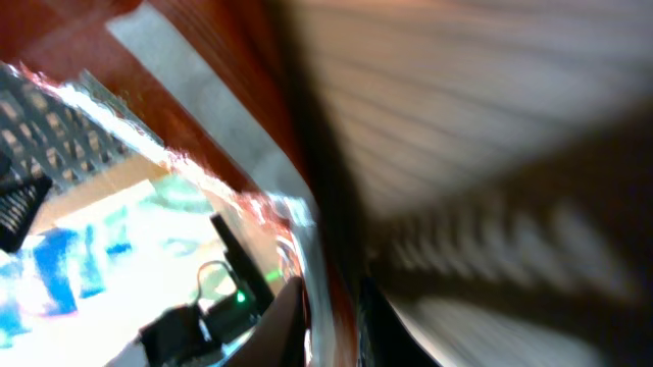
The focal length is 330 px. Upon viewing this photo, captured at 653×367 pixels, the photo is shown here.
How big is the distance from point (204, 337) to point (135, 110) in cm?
44.2

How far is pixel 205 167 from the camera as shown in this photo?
104 millimetres

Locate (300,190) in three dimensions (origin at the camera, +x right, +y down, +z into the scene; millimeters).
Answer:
(-7, 2, 103)

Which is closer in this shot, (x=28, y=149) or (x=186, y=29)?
(x=186, y=29)

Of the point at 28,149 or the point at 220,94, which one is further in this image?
the point at 28,149

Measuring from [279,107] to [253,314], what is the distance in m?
0.441

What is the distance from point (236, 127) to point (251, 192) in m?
0.021

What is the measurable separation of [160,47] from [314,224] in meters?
0.072

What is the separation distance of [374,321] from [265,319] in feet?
0.078

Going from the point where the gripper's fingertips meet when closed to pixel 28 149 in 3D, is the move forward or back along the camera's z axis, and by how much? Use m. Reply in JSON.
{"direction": "forward", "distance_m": 0.269}

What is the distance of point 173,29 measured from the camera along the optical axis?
100 millimetres

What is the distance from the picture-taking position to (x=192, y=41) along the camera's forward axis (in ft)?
0.329

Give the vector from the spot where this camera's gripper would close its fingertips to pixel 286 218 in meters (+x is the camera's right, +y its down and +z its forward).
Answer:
(-0.012, -0.023, 0.010)

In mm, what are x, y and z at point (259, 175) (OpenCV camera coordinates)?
(-20, -2, 104)

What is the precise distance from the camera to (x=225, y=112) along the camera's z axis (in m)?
0.103

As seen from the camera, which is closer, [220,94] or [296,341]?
[296,341]

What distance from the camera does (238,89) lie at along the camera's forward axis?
0.336ft

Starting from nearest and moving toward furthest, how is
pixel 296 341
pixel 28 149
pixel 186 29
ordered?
pixel 296 341, pixel 186 29, pixel 28 149

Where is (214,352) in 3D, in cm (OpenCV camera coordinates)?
(-15.0, 23.4, 45.2)

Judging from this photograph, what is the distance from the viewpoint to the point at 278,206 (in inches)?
4.11

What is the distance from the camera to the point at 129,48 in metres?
0.102

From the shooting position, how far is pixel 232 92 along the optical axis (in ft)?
0.336

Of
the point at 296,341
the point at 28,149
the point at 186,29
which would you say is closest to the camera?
the point at 296,341

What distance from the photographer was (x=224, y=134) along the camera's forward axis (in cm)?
10.3

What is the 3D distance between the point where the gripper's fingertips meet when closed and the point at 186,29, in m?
0.091
